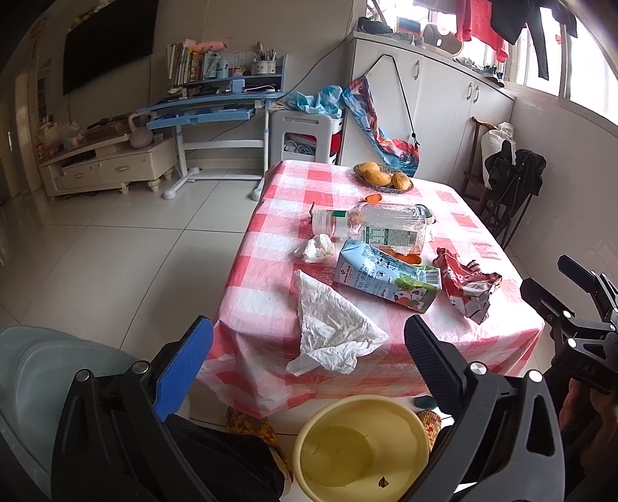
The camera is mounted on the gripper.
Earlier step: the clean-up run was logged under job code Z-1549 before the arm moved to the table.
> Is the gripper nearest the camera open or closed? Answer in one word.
Open
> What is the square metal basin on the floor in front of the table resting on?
The basin on the floor is round and looks like plastic, not square and metal.
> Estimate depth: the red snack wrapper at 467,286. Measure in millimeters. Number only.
250
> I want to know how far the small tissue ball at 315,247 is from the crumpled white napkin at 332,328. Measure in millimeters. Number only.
116
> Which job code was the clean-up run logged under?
The clean-up run was logged under job code Z-1549.
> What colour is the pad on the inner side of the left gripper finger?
Blue
